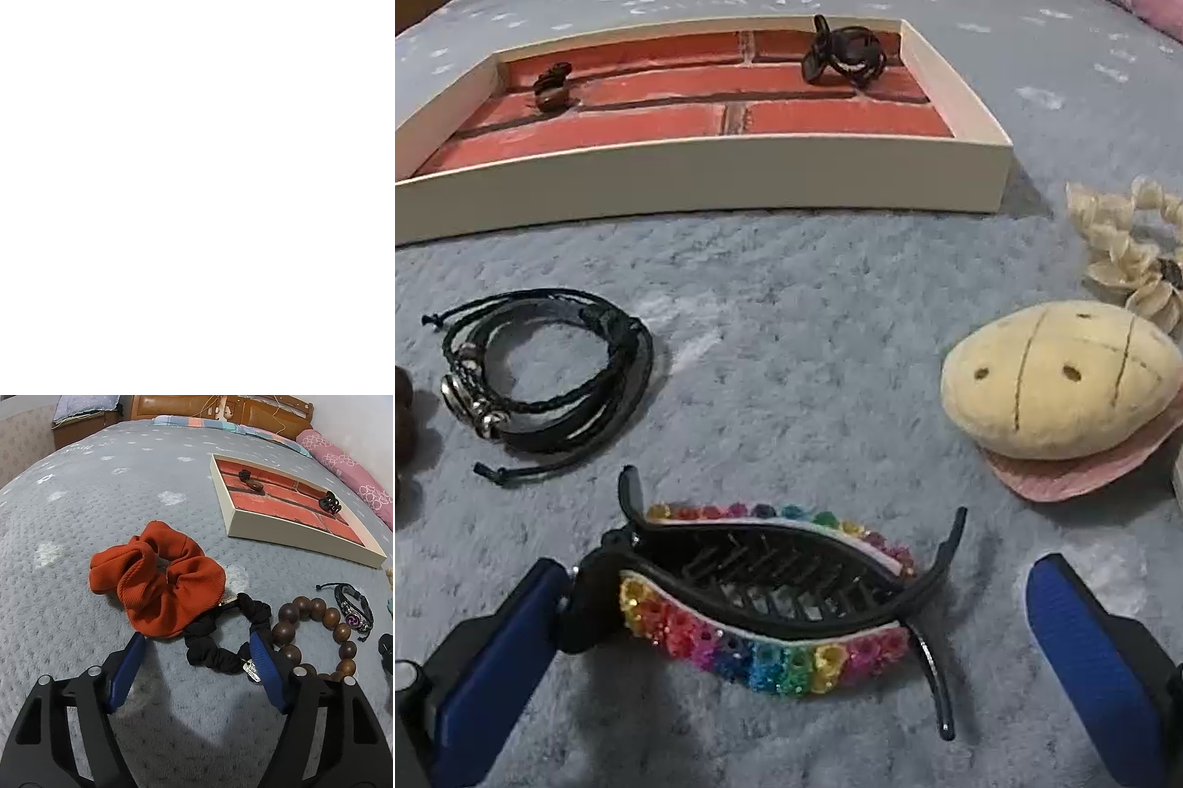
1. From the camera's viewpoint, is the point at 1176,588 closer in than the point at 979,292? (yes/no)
Yes.
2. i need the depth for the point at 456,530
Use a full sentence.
Along the camera's viewing axis, the point at 456,530 is 0.131 metres out.
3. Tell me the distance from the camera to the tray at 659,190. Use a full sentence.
From the lens, the tray at 659,190 is about 0.214 metres away.
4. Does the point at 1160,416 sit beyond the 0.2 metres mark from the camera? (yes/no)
No.
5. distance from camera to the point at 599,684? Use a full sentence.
The point at 599,684 lies at roughly 0.106 metres from the camera.
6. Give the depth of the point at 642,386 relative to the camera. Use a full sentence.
Seen from the camera, the point at 642,386 lies at a depth of 0.162 metres.
